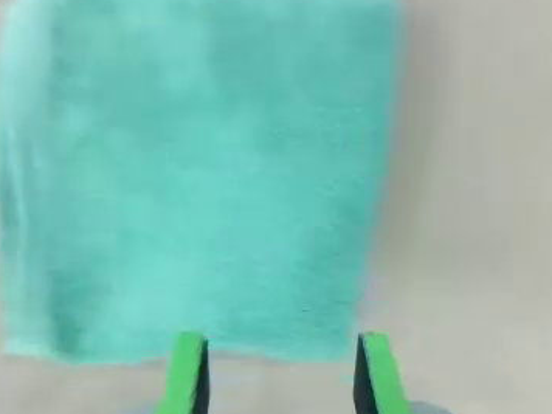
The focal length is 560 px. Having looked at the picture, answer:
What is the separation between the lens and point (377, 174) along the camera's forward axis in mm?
244

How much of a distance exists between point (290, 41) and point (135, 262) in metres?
0.122

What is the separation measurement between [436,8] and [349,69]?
0.051 m

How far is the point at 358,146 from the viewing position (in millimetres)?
240

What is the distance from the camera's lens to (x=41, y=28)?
9.05 inches

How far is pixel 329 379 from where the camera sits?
11.79 inches

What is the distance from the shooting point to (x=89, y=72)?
0.768 ft

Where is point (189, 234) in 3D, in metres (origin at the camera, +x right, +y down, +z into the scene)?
(-0.039, 0.013, 0.254)

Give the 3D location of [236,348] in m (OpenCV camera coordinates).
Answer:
(-0.019, 0.069, 0.268)

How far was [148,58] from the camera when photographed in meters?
0.232

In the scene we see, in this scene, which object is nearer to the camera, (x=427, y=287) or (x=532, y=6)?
(x=532, y=6)

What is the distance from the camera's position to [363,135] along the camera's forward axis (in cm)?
23.9

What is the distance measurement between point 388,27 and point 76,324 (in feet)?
0.639

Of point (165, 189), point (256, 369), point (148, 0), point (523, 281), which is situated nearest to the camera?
point (148, 0)

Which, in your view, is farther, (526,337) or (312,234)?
(526,337)

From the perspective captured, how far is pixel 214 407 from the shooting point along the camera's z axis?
1.012ft

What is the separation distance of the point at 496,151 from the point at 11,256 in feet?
0.802

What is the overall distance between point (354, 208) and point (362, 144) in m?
0.029

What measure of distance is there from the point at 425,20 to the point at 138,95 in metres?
0.131

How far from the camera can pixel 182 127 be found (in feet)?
0.790

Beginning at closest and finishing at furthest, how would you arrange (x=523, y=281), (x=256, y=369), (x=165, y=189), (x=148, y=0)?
(x=148, y=0), (x=165, y=189), (x=523, y=281), (x=256, y=369)

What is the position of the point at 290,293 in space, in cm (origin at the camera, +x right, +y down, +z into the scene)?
(0.7, 4.1, 26.0)

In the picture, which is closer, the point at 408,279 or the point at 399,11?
the point at 399,11
